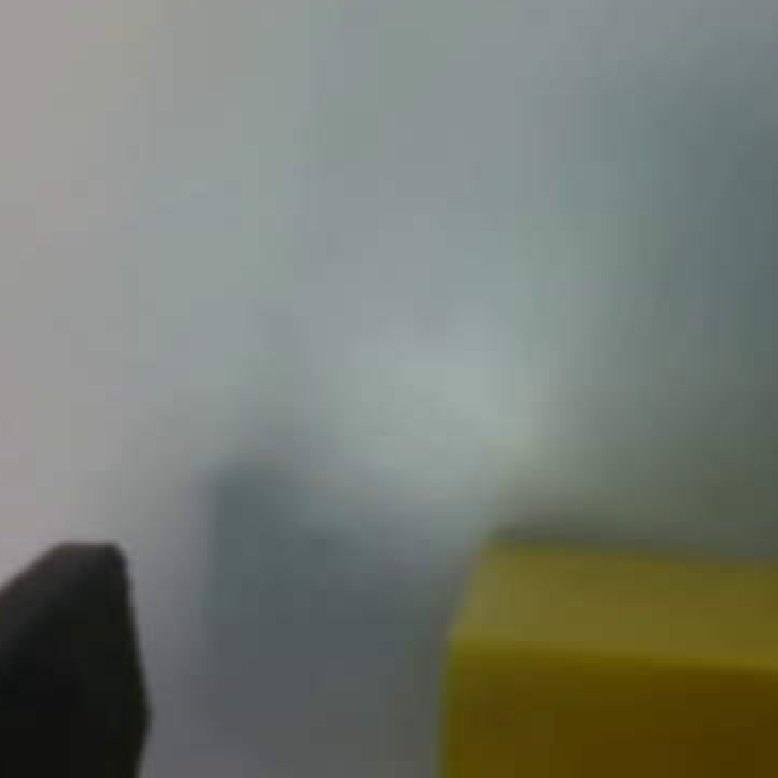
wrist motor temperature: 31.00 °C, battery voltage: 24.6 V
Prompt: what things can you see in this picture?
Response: a dark pointed shape at the lower left, a yellow blocky shape at the lower right, and a blurry grey background.

Prompt: Camera-to-scattered yellow block at [695, 674] range, in centimeters?
Response: ~10.7 centimeters

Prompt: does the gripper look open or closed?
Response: it looks open

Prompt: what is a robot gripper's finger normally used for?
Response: gripping and holding things

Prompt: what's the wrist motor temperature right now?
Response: the wrist motor temperature is 31.00 °c.

Prompt: Where does the scattered yellow block at [695, 674] sit laterally compared with the fingertips, in centimeters?
Response: Right by 1.1 centimeters

